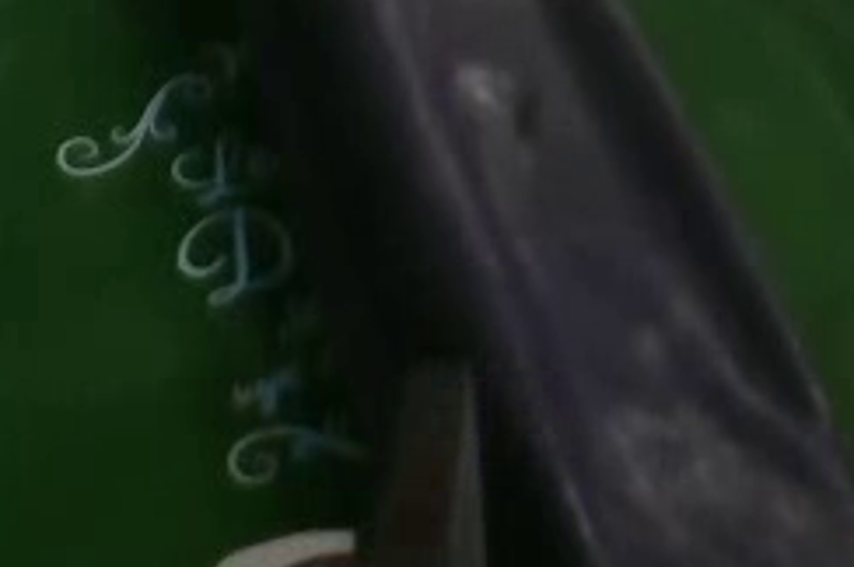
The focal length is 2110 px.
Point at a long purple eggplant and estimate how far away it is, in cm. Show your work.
Location: (498, 166)
Edge pixels: (295, 169), (618, 1)
Apparent span = sqrt((618 - 295)^2 + (169 - 1)^2) = 364 px
Real span ≈ 4.0 cm
Depth = focal length * real span / apparent span = 2110 * 4.0 / 364 = 23.2 cm
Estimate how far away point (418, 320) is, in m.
0.21
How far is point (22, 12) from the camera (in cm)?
25.9
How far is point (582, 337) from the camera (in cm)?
20.4
